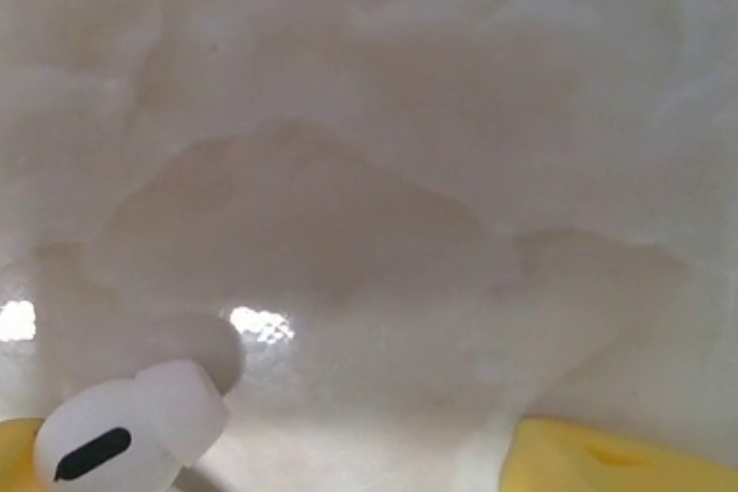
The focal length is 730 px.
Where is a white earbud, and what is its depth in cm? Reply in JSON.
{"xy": [114, 448], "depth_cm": 8.5}
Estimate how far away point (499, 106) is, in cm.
7.7
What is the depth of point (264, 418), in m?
0.094
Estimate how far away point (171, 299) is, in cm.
9.0
